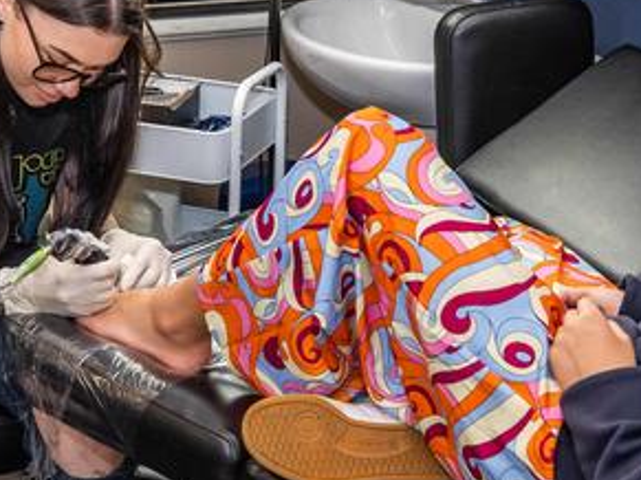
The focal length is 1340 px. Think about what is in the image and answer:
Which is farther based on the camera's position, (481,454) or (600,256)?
(600,256)

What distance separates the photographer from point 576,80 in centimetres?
215

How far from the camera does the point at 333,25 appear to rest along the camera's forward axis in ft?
8.61

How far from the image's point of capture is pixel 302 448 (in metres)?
1.34

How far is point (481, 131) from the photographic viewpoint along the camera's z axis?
2.17 meters

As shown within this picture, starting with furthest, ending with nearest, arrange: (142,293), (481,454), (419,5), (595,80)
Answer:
1. (419,5)
2. (595,80)
3. (142,293)
4. (481,454)

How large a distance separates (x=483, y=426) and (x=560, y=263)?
38 cm

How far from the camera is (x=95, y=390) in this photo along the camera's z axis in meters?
1.49

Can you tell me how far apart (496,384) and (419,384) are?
0.31 feet

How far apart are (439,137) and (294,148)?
884mm

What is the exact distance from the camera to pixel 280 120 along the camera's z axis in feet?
8.07

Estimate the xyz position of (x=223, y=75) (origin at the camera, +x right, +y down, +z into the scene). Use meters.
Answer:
(-0.20, -0.34, 2.82)

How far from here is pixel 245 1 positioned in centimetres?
282

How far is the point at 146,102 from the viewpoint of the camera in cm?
227

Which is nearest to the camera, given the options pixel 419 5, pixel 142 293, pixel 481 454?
pixel 481 454

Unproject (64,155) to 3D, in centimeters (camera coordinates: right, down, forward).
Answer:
(-35, -12, 188)

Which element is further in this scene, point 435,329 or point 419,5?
point 419,5

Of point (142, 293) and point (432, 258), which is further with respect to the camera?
point (142, 293)

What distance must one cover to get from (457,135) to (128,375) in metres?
0.86

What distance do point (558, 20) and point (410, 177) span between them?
972 mm

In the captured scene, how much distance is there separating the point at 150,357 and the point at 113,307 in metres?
0.11

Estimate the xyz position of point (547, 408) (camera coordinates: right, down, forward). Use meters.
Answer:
(0.22, 0.17, 1.31)

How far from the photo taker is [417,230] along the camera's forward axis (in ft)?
4.47
